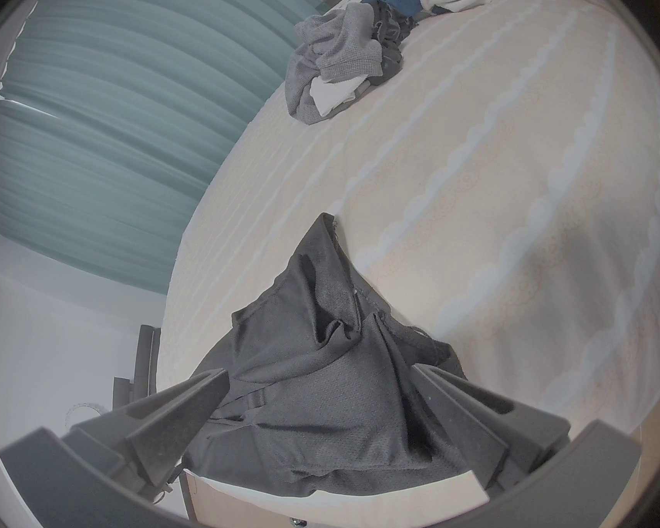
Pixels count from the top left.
So how far away from us is the spot at pixel (435,430) in this picture? In centimetres, please.

7.7 cm

Depth reading at the spot at pixel (325,260)? In centimetres, please.

16.9 cm

distance from camera to the spot at pixel (383,187)? In centimetres, please.

17.5 cm

how far is it the spot at pixel (383,187) to the spot at pixel (253,384)
In centimetres, please.

24.2 cm

What is the distance between the camera and the spot at pixel (253,384)? In centimetres, please.

18.8 cm

I'd like to know which is nearer the camera: the spot at pixel (234,114) or the spot at pixel (259,187).

the spot at pixel (259,187)

what depth is the spot at pixel (448,245) at
In centimetres, please.

12.3 cm

